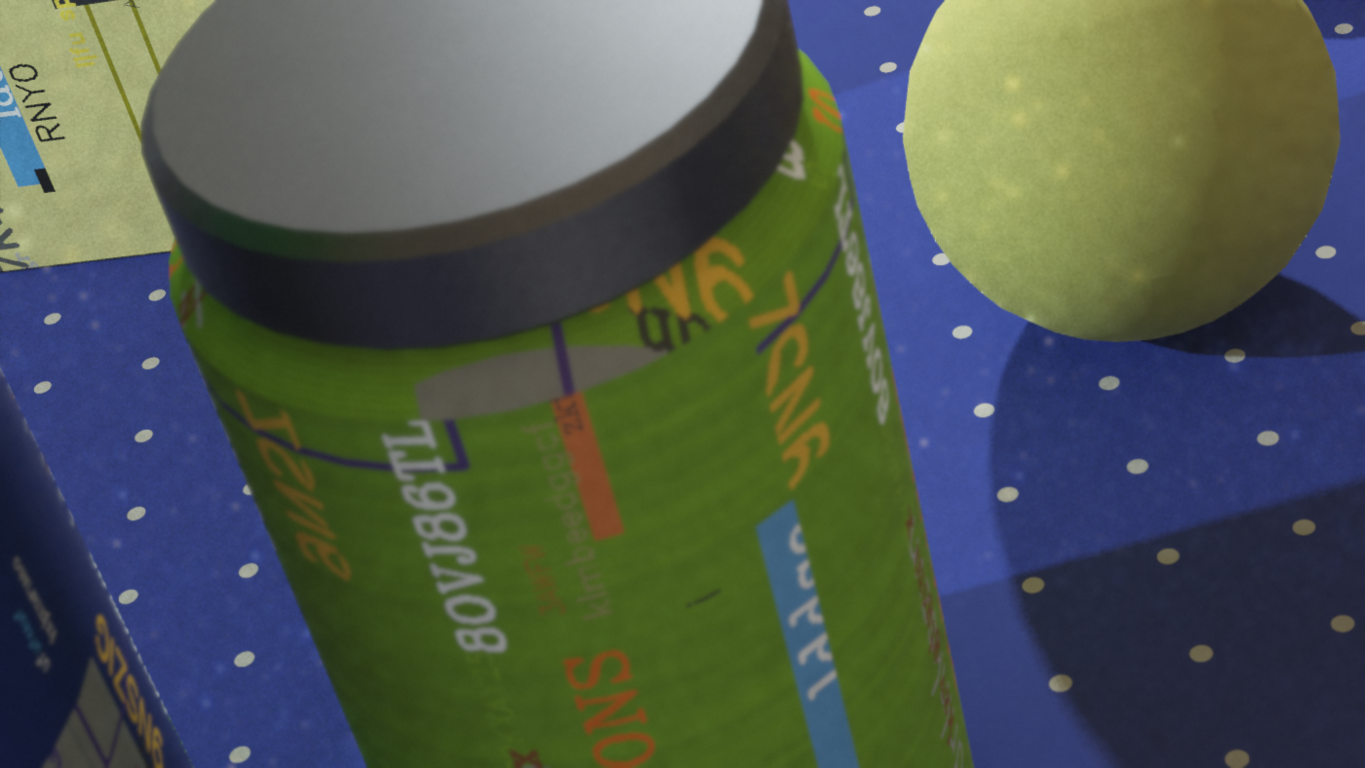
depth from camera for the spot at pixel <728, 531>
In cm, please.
Estimated at 28.2 cm.
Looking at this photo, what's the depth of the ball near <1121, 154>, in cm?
Depth: 38.5 cm.
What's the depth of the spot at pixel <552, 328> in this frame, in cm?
Maybe 26.4 cm.
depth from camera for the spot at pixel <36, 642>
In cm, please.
Somewhere near 27.2 cm.
